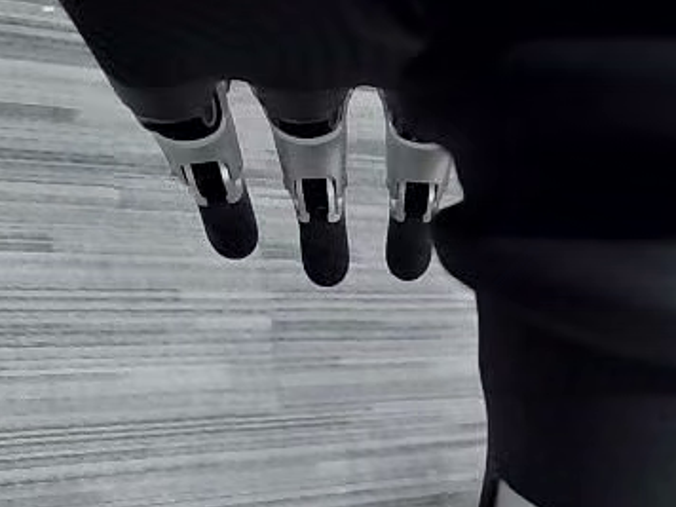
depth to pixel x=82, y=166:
82.3 cm
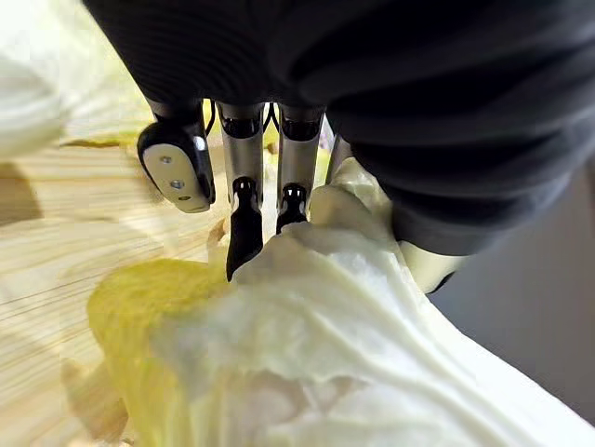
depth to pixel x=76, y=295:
12.4 cm
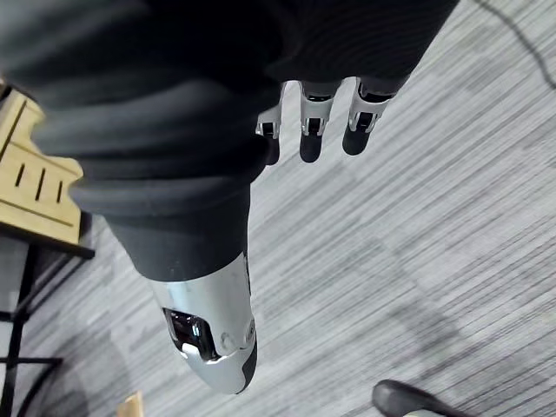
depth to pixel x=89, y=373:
105.5 cm
